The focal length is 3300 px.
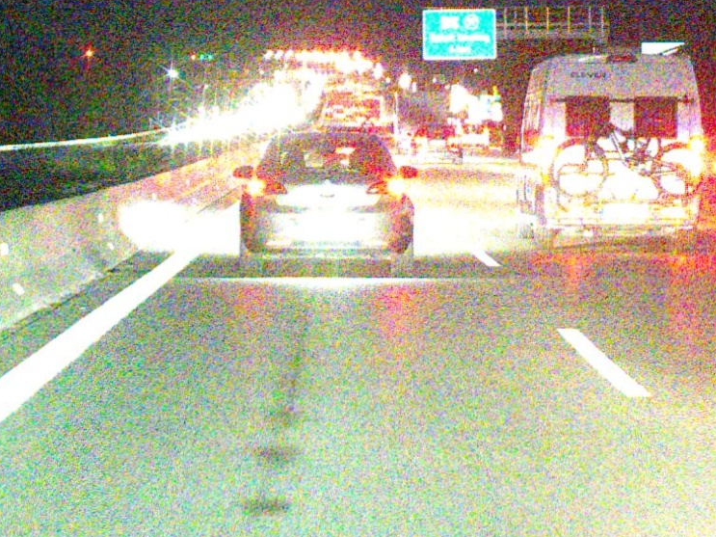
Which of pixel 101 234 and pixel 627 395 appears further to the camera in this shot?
pixel 101 234

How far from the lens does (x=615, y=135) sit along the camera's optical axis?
129 ft

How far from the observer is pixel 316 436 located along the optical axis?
16.3m

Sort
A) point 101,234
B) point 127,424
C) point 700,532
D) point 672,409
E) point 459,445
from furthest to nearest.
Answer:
point 101,234, point 672,409, point 127,424, point 459,445, point 700,532

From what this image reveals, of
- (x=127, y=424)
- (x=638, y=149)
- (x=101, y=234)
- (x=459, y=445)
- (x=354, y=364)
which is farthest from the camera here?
(x=638, y=149)

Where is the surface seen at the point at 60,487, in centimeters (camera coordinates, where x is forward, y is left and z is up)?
(1390, 125, -91)

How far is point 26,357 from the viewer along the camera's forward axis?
21.3 meters

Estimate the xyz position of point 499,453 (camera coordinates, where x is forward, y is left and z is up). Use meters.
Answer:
(15.50, -0.66, -0.86)

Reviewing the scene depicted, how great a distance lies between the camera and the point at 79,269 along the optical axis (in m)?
29.3

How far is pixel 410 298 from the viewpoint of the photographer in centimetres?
2881

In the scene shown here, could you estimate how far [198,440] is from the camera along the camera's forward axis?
52.3 ft

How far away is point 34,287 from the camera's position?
82.8 ft

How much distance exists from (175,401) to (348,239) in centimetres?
1365

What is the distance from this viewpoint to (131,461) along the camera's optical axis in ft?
48.9

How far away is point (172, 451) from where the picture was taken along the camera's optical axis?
15.6 meters

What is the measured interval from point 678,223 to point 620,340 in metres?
15.8

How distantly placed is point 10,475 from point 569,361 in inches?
305

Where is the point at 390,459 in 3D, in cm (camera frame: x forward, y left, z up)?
(1516, -15, -87)

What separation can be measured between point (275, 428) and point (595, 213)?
2306 cm

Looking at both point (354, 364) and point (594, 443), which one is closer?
point (594, 443)

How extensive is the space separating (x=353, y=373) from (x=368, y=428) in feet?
11.0

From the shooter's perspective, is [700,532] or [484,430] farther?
[484,430]

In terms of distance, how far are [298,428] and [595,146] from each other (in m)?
23.1
